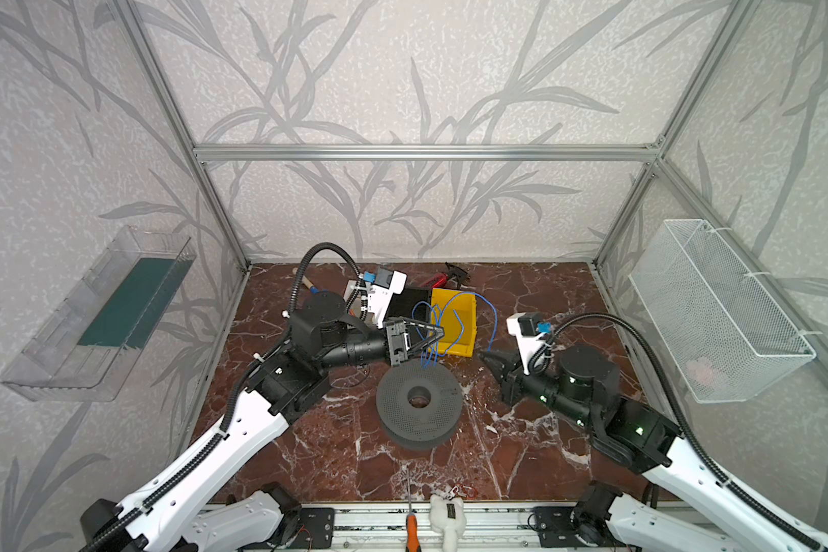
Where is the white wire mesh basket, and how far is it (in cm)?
(732, 333), 63.3 cm
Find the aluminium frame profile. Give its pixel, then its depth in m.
(203, 153), 0.957 m
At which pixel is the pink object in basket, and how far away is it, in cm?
(698, 369), 74.9 cm
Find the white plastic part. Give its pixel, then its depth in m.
(447, 515), 0.735 m
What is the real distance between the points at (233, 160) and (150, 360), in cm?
54.2
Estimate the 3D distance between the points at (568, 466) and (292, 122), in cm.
103.7
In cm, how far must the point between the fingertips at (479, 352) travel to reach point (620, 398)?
22.7
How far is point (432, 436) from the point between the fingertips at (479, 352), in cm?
25.4
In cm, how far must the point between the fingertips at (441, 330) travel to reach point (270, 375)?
26.2
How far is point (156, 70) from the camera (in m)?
0.802
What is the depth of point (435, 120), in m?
0.928
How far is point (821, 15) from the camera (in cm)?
61.7
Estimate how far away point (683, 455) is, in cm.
46.6
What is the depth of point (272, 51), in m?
0.808
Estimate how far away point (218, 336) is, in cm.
111.2
